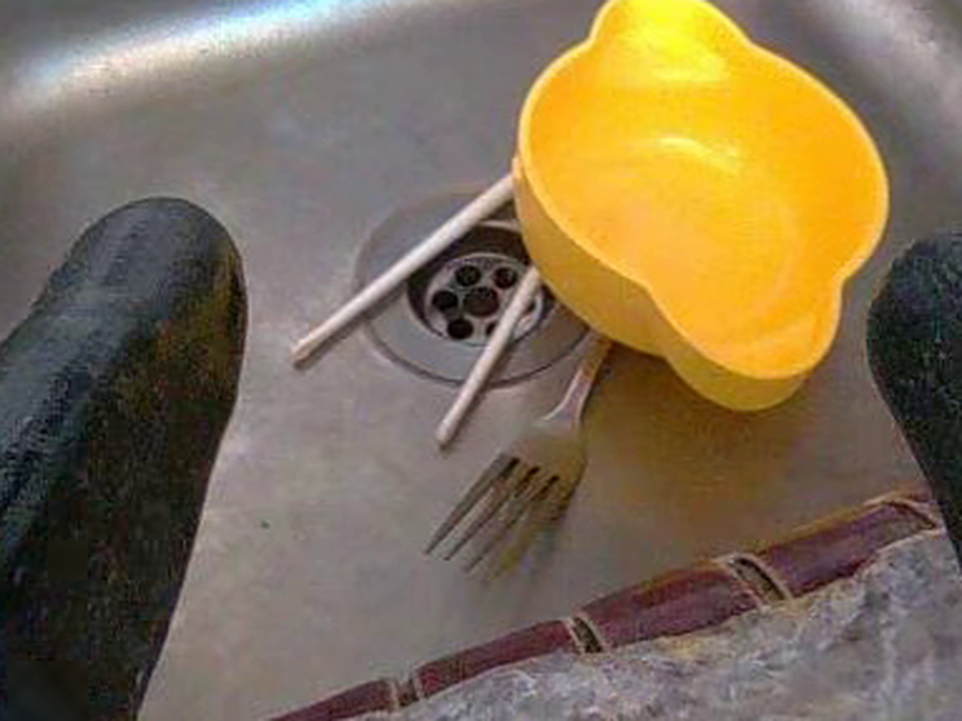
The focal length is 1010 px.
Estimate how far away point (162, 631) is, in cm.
8.4
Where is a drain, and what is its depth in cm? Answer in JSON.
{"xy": [448, 307], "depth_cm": 32.7}
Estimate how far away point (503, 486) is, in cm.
28.8
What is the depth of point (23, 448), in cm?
6.4
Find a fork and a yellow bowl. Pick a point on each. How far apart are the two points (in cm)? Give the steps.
Fork: at (521, 496), depth ≈ 28.6 cm
Yellow bowl: at (699, 187), depth ≈ 29.9 cm
Gap across the image ≈ 10.3 cm
Depth gap = 29.9 - 28.6 = 1.3 cm
Distance = √(gap across the image² + depth gap²) = √(10.3² + 1.3²) = 10.4 cm
